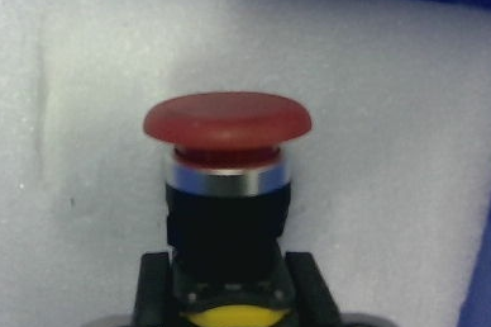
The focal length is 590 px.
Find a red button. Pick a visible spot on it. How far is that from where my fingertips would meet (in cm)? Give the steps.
Where the fingertips would meet: pixel (226, 291), depth: about 16.0 cm
Red button: pixel (220, 128), depth: about 13.2 cm
Forward = object depth - fingertip depth = 13.2 - 16.0 = -2.8 cm
Right of the fingertips: about -0.3 cm
Down from the fingertips: about -4.7 cm
Total distance = sqrt(forward^2 + right^2 + down^2) = sqrt((-2.8)^2 + (-0.3)^2 + (-4.7)^2) = 5.5 cm
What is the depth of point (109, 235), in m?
0.168
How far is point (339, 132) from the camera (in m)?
0.168
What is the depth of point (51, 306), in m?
0.170
